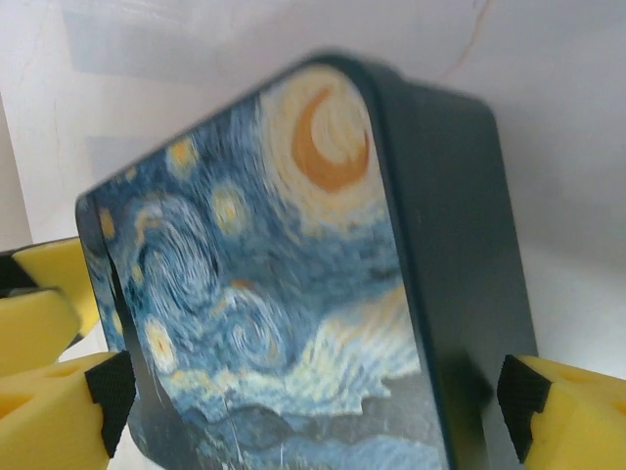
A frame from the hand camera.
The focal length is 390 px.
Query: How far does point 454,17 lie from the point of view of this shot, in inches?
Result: 5.0 inches
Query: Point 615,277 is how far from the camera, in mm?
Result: 112 millimetres
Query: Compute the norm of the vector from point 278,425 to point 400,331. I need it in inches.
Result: 2.2 inches
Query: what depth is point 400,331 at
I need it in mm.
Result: 78 millimetres
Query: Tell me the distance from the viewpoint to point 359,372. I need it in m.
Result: 0.086 metres
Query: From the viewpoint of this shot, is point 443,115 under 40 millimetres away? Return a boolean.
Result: False
